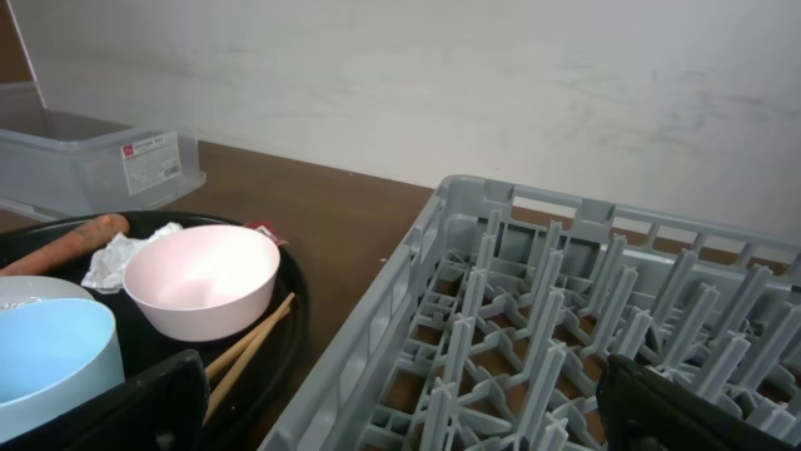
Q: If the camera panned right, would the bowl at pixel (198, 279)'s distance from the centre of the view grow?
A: yes
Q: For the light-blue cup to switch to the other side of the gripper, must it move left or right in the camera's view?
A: right
